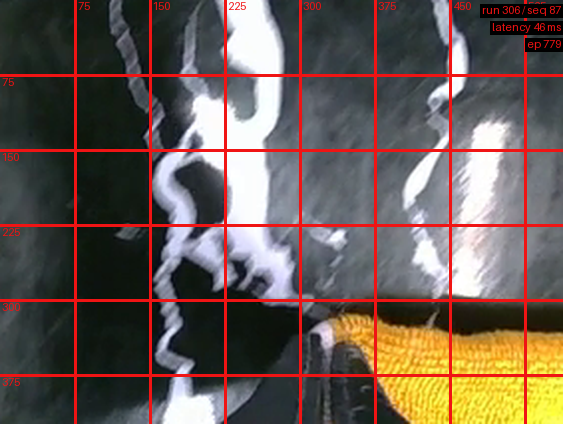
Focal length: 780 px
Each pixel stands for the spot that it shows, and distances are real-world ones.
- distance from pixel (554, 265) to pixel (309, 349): 60 millimetres
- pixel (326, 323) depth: 151 millimetres
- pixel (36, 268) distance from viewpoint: 134 millimetres
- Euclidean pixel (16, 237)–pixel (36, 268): 6 millimetres
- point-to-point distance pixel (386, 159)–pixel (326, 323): 34 millimetres
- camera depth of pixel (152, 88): 131 millimetres
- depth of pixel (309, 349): 138 millimetres
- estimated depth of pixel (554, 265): 162 millimetres
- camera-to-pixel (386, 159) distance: 145 millimetres
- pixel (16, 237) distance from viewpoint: 131 millimetres
